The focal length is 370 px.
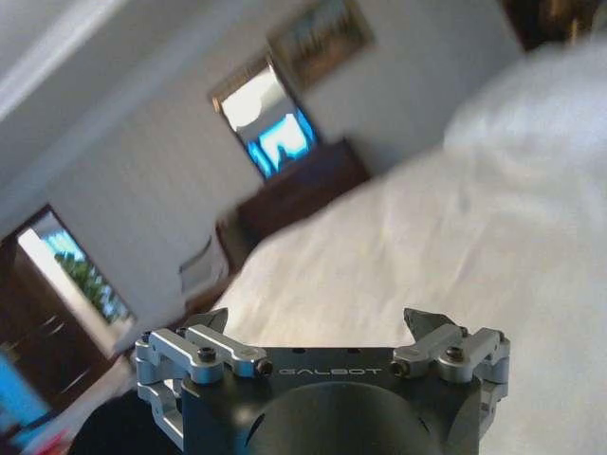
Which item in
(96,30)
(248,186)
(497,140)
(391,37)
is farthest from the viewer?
(248,186)

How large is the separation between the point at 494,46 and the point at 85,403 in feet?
16.793

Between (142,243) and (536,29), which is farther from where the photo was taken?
(142,243)

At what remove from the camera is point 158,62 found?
3494 mm

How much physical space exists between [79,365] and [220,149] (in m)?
3.163

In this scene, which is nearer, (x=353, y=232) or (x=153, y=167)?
(x=353, y=232)

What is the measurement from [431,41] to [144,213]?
3259 millimetres

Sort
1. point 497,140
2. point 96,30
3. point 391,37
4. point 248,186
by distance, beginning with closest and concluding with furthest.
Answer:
point 497,140
point 96,30
point 391,37
point 248,186

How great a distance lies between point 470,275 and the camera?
498mm

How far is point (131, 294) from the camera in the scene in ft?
14.151

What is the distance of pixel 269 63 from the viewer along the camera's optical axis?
11.004 ft

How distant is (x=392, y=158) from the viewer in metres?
3.422

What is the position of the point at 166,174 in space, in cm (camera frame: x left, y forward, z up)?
(137.6, 384.8, 57.5)

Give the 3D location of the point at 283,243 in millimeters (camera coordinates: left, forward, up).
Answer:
(63, 1494, -52)

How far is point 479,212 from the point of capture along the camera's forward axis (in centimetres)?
64.3

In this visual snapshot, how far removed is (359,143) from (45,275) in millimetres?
4105

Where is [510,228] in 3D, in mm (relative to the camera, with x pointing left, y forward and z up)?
(-311, 541, 2)

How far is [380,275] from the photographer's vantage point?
658 mm

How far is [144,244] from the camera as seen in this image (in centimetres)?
411.2

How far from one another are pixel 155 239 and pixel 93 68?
1.774 meters

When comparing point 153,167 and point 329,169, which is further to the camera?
point 153,167

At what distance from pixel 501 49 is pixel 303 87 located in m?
1.684

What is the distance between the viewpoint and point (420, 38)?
122.94 inches
